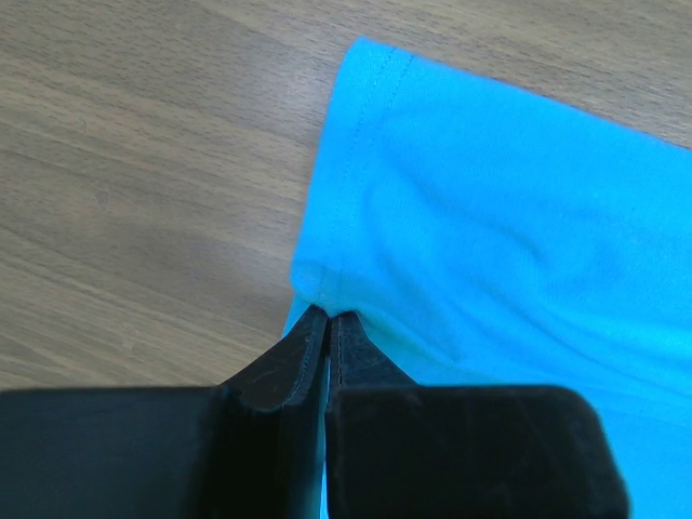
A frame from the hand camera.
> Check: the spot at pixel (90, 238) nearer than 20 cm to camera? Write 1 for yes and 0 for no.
1
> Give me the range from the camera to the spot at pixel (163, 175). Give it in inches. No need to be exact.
6 in
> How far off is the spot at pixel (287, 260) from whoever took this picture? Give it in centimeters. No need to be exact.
16 cm
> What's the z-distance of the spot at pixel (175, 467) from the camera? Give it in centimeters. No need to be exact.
3 cm
